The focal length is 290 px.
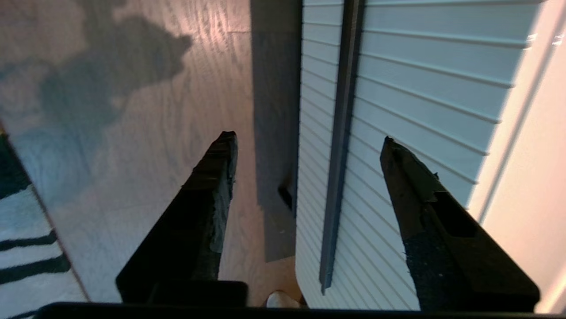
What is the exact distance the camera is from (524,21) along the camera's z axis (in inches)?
6.09

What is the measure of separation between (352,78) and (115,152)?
43.2 cm

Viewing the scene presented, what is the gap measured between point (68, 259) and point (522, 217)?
0.719 metres

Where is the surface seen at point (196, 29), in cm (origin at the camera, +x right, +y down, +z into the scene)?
(-14.6, -21.4, 46.6)

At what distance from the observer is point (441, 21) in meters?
0.200

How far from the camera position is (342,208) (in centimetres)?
37.1

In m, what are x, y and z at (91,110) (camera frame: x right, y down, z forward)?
(-0.318, -0.082, 0.464)

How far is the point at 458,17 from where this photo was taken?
18.7cm

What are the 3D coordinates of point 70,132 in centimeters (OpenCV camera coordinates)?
(-35.4, -4.6, 46.6)

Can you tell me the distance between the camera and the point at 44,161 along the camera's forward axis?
0.471 meters

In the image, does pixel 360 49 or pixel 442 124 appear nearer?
pixel 442 124

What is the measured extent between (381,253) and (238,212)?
0.406 meters

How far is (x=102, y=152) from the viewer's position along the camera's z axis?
49.7 cm

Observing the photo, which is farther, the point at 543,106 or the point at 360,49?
the point at 360,49

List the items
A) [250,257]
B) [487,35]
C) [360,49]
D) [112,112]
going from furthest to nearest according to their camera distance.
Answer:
[250,257]
[112,112]
[360,49]
[487,35]

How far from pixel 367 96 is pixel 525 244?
20.4 cm

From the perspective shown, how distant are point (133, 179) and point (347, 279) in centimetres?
42.1

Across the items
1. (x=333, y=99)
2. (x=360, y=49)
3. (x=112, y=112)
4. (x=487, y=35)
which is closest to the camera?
(x=487, y=35)

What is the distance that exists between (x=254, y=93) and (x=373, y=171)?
0.322 metres

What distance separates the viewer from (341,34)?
0.292 meters

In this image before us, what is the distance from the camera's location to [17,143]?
1.465ft

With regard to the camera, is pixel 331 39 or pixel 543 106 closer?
pixel 543 106

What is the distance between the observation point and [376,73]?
10.65 inches
